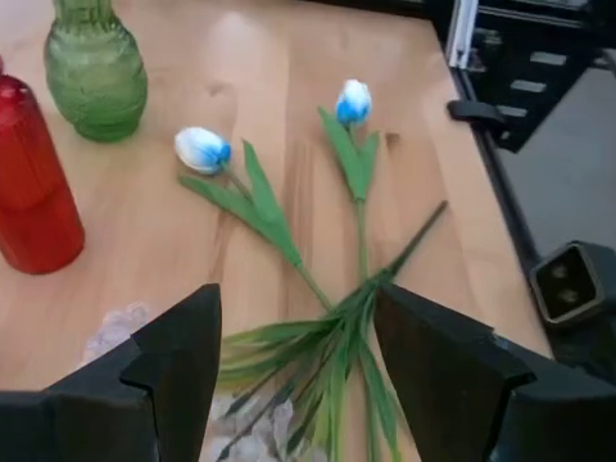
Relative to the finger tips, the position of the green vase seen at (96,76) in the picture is higher.
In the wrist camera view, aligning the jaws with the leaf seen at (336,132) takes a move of 0.059m right and 0.016m up.
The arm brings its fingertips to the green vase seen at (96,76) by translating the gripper 0.125m left, 0.061m up and 0.220m forward.
